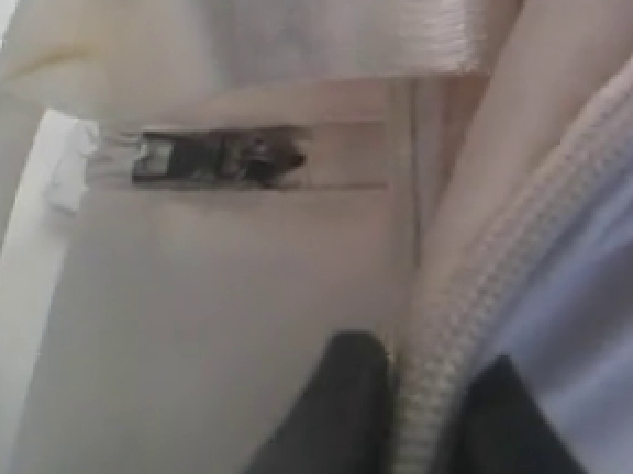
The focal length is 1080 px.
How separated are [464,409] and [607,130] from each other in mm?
31

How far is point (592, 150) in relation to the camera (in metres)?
0.105

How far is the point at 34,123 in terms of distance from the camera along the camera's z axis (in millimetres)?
281

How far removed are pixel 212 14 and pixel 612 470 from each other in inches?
3.89

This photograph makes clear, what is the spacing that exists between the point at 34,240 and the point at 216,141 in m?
0.089

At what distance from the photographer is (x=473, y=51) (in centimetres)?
15.3

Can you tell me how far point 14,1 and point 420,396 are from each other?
230mm

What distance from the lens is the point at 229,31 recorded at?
0.180m

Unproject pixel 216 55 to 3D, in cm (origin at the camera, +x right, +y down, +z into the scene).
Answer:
(-1.7, -3.1, 18.4)

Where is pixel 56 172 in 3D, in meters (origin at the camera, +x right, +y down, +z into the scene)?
(-0.067, -0.017, 0.288)

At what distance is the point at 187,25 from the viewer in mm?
189

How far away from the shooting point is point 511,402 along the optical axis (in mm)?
102

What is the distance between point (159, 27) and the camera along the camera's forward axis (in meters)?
0.198

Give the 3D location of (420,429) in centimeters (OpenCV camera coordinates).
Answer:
(0.9, 1.7, 9.9)

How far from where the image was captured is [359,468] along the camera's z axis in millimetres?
92

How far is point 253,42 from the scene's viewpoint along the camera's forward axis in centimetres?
17.6
